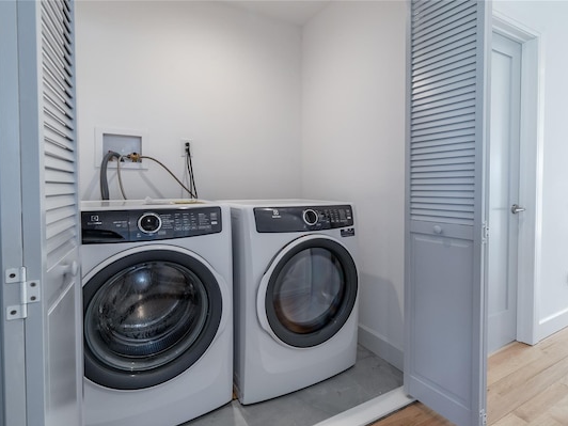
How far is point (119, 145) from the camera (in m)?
1.986
